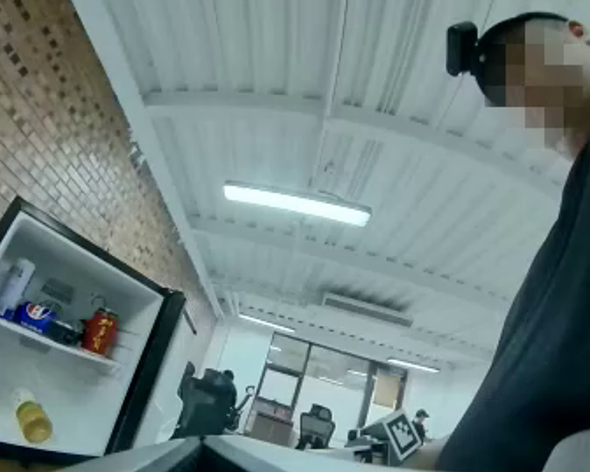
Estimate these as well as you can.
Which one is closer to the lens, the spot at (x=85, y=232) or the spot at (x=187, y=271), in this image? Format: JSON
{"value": "spot at (x=85, y=232)"}
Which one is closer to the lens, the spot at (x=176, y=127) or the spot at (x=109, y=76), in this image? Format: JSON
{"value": "spot at (x=109, y=76)"}
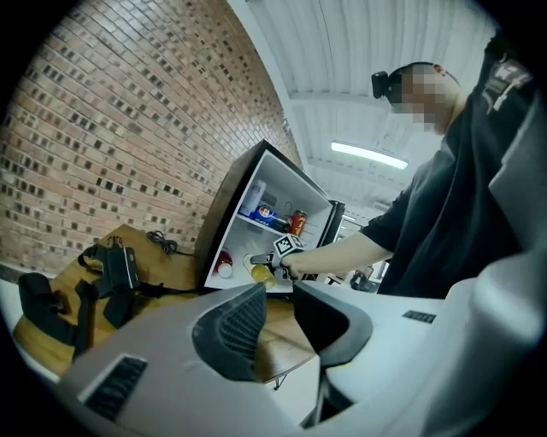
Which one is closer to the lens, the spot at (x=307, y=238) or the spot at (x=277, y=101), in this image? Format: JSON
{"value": "spot at (x=307, y=238)"}
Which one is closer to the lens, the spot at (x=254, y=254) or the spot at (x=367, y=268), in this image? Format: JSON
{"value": "spot at (x=254, y=254)"}
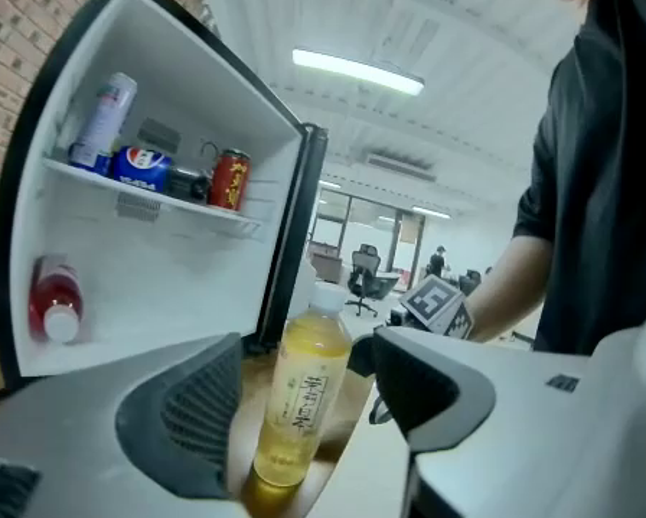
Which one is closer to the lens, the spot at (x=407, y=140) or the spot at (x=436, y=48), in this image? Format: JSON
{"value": "spot at (x=436, y=48)"}
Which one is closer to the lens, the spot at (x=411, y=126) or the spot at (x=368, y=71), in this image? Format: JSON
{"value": "spot at (x=368, y=71)"}
